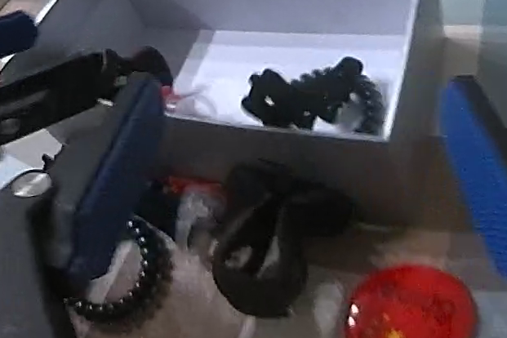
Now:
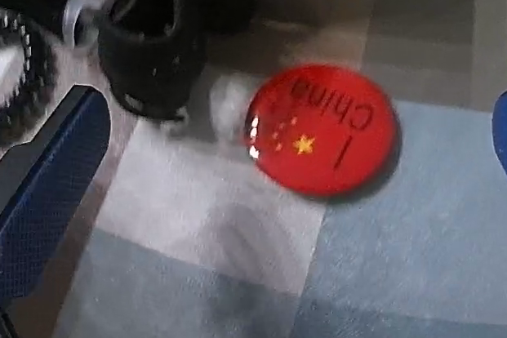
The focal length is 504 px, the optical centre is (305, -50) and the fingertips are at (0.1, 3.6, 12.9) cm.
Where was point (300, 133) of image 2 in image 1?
[391, 327]
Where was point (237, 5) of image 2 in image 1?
[332, 222]
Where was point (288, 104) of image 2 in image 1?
[380, 303]
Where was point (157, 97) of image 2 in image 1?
[264, 300]
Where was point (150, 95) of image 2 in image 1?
[258, 300]
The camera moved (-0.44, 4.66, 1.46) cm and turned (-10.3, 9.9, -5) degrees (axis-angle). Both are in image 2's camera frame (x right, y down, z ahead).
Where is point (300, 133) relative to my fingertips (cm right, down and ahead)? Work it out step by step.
In image 1: (391, 327)
Lens distortion: too large to triangulate
Depth ≈ 13.4 cm
Right of the camera ≈ -0.1 cm
Down from the camera ≈ 5.1 cm
From the fingertips = (right, down, depth) - fingertips = (-0.1, 5.1, 13.4) - (0.1, 3.6, 12.9) = (-0.2, 1.5, 0.5) cm
Would closing now pinch that exact spot? maybe
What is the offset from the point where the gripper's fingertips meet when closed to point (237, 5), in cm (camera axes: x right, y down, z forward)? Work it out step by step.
In image 1: (332, 222)
Lens distortion: too large to triangulate
Depth ≈ 15.5 cm
Right of the camera = (x - centre x) × depth / focal length = (237 - 305) × 15.5 / 504 = -2.1 cm
Down from the camera = (y - centre y) × depth / focal length = (5 - (-50)) × 15.5 / 504 = 1.7 cm
From the fingertips = (right, down, depth) - fingertips = (-2.1, 1.7, 15.5) - (0.1, 3.6, 12.9) = (-2.2, -1.9, 2.6) cm
Would closing now pinch that exact spot? no
